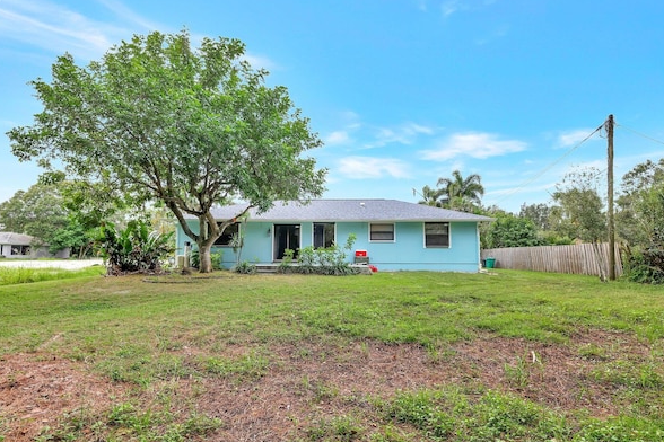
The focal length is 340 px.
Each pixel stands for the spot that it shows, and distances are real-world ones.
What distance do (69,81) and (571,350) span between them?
12.2 meters

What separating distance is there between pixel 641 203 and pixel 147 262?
17288 millimetres

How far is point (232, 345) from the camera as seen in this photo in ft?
14.0

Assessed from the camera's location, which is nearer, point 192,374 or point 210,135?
point 192,374

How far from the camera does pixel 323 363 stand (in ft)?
12.1

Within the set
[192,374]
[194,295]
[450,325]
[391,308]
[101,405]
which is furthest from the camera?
[194,295]

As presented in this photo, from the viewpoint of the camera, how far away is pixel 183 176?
1034 centimetres

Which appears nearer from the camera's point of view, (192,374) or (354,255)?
(192,374)

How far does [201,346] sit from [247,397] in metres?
1.55

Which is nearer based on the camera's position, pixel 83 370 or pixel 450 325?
pixel 83 370

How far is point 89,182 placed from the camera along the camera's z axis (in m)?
11.8

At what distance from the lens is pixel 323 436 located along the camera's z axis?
2.33m

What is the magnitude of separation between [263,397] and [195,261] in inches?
523

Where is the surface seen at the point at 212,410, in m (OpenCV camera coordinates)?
(-0.93, 1.48, 2.66)

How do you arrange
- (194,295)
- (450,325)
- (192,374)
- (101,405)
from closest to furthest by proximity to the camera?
(101,405), (192,374), (450,325), (194,295)

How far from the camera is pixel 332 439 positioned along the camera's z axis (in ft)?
7.54

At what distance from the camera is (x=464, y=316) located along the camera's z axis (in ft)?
17.5

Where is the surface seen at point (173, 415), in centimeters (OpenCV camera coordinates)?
(-118, 145, 254)

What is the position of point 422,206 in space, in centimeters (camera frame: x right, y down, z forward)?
(455, -71, 1706)

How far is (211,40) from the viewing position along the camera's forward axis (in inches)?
435

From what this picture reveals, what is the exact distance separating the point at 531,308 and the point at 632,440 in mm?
3944

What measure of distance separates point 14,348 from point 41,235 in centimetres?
4966

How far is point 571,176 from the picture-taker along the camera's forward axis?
12.4 metres
